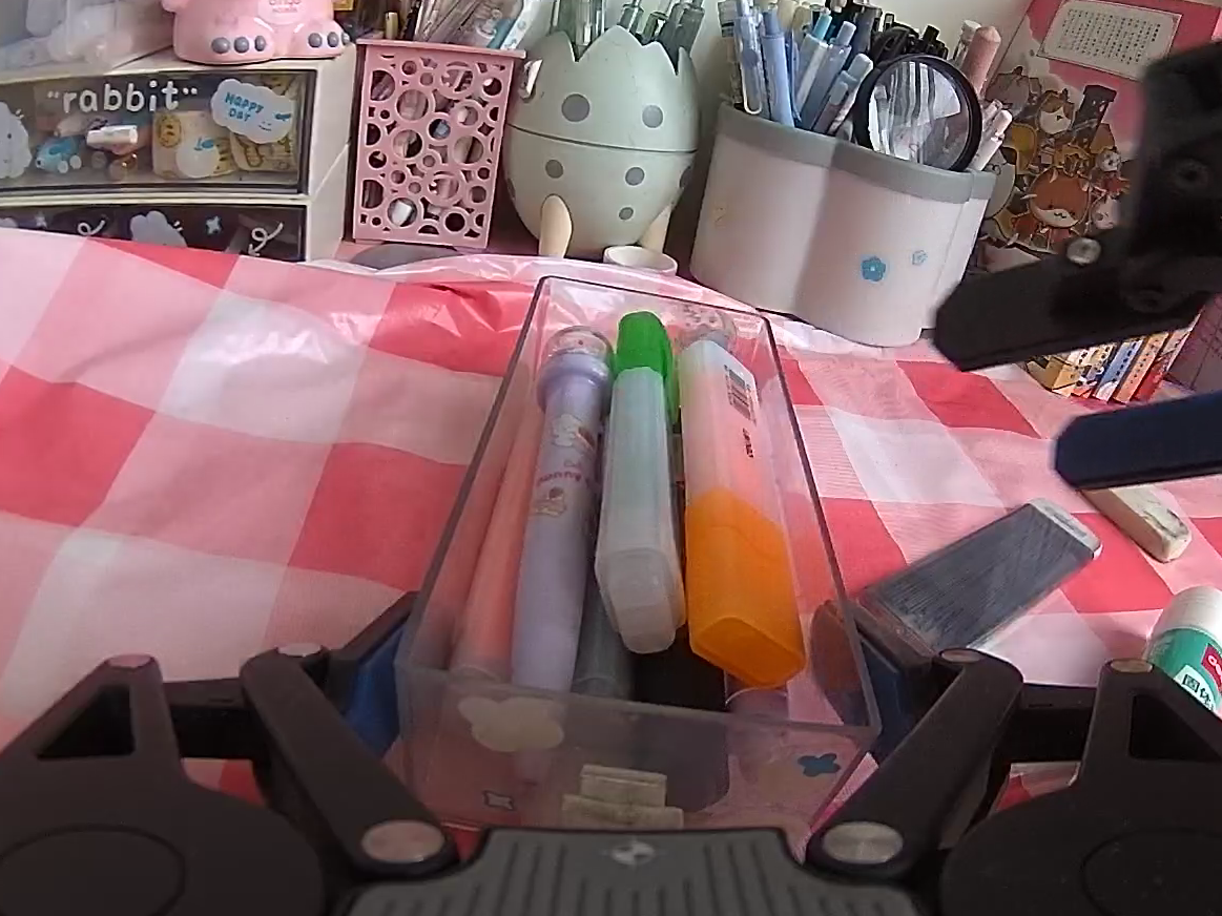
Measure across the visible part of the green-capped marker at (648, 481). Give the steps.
True size ≈ 1.5 cm
Endpoints: (604, 483), (673, 481)
Size in pixels = √((673 − 604)² + (483 − 481)²) = 69 px
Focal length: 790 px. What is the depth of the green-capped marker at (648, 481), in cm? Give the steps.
Depth = focal length × true size / size in pixels = 790 × 1.5 / 69 = 17.2 cm
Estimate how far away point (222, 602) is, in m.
0.151
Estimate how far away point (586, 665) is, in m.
0.132
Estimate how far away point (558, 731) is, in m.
0.105
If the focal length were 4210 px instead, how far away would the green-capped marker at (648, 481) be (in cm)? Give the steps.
Depth = focal length × true size / size in pixels = 4210 × 1.5 / 69 = 91.5 cm
